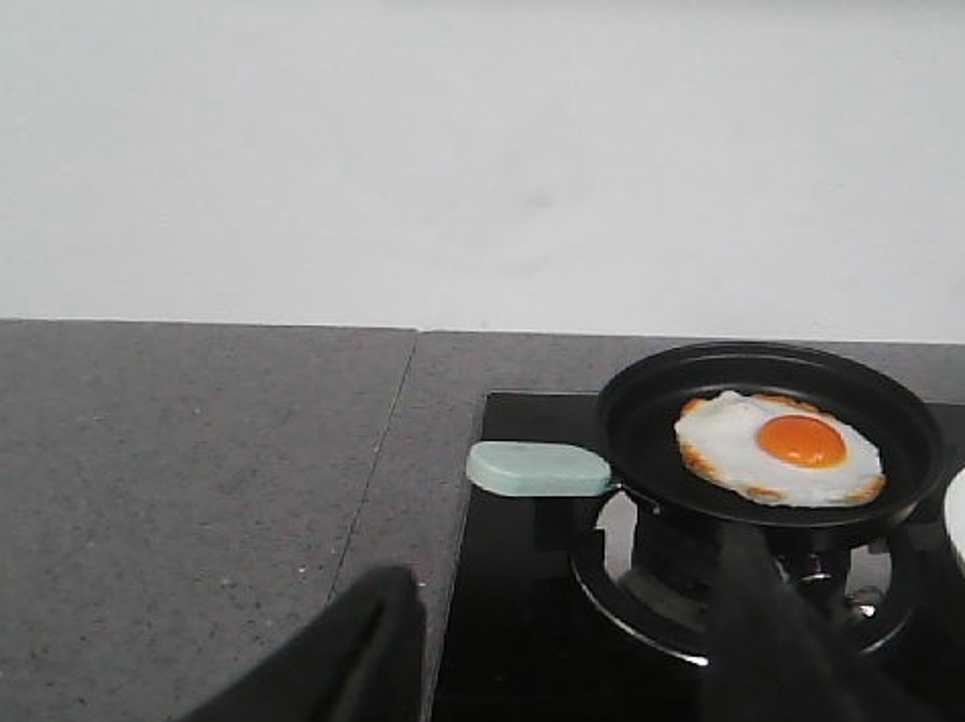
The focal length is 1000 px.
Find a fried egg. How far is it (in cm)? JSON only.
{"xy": [774, 450], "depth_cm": 47.7}
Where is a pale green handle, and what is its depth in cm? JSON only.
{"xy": [497, 466], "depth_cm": 39.2}
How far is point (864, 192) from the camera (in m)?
0.701
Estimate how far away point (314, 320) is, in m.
0.758
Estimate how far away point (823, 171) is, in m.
0.694
